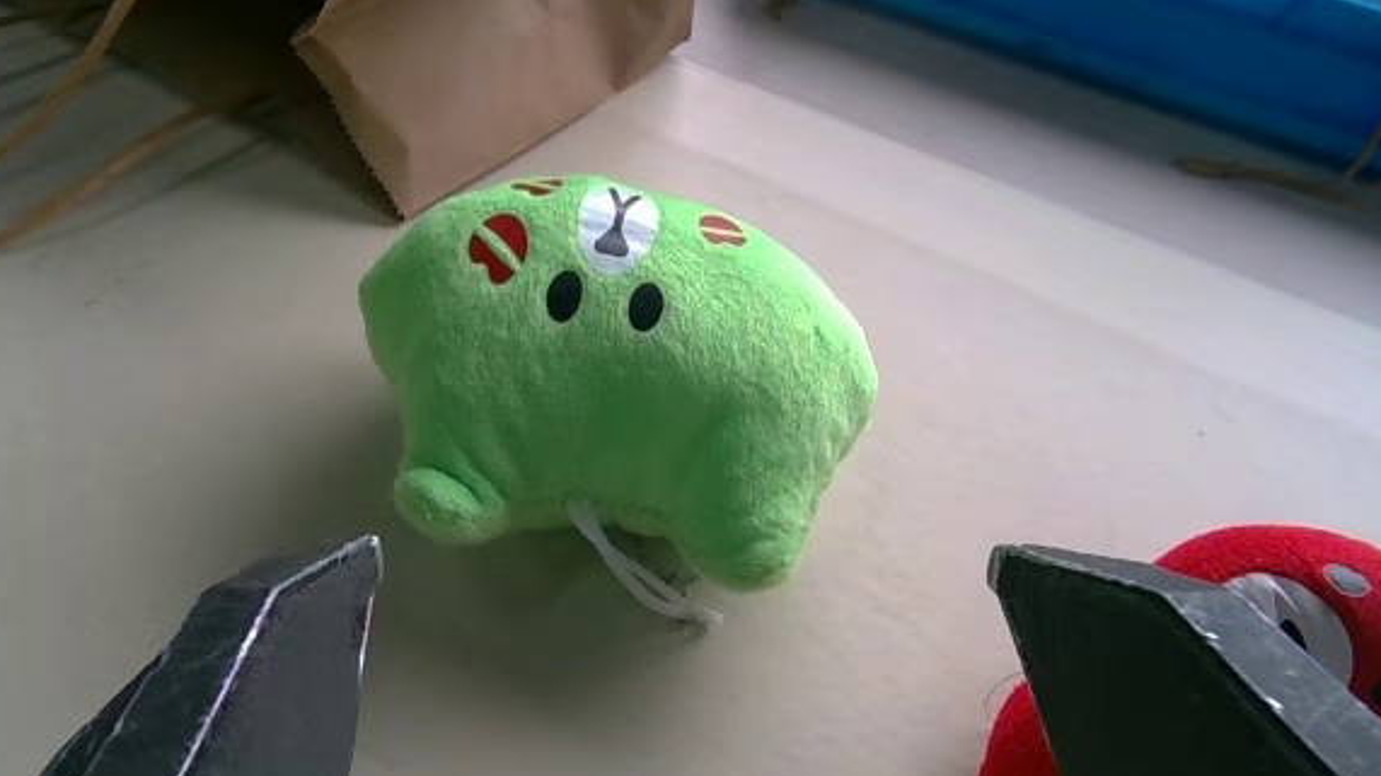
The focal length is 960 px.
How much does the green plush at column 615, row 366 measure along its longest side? Around 9.8 cm.
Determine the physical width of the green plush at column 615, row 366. Around 6.8 cm.
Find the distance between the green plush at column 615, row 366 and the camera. Around 17.0 cm.
